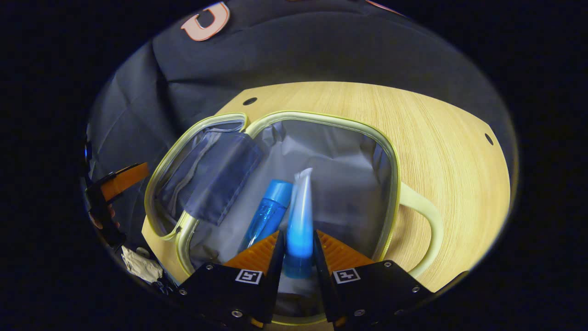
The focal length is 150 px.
| closer to camera (the blue bottle @ <268, 214> vs the suitcase @ <321, 120>) | The blue bottle. |
| sensor-to-point at <297, 62> distance | 340 mm. |
| the point at <217, 248> distance from lens | 169 mm. |
| the point at <387, 253> to the blue bottle @ <268, 214> straight line | 167 mm. |
